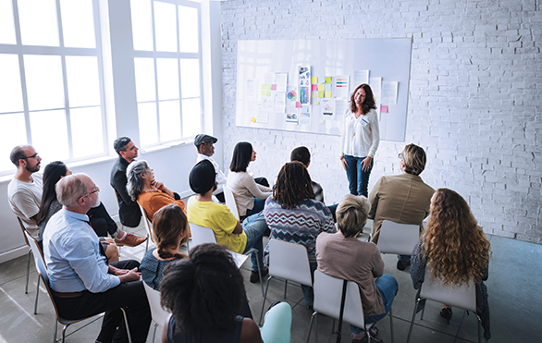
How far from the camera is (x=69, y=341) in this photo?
2938mm

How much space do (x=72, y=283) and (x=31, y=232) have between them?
1.34m

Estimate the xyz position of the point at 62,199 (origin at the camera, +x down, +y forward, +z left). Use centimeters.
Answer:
(16, 243, 122)

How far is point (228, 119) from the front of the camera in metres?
7.00

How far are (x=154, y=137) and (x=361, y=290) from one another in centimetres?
452

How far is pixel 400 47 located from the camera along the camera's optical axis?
5.24 m

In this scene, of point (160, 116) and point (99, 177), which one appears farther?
point (160, 116)

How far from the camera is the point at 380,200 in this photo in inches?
142

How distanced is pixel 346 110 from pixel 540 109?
2088 millimetres

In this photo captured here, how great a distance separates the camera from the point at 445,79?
5057mm

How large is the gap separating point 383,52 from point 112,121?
3522 millimetres

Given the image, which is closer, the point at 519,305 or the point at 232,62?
the point at 519,305

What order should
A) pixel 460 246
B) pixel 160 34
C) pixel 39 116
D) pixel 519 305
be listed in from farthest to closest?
1. pixel 160 34
2. pixel 39 116
3. pixel 519 305
4. pixel 460 246

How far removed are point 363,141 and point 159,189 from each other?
2420mm

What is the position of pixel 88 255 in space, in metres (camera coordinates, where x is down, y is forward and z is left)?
(0.48, 2.39, 1.05)

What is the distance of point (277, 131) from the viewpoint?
256 inches

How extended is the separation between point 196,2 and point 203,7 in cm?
14

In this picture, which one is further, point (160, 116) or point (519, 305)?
point (160, 116)

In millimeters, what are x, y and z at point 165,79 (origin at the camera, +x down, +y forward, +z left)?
(-1368, 6206, 1567)

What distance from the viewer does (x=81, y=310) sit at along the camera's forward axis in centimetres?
248

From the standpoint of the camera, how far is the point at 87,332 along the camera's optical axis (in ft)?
10.0

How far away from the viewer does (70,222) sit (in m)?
2.42

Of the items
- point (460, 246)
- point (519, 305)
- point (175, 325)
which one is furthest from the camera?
point (519, 305)
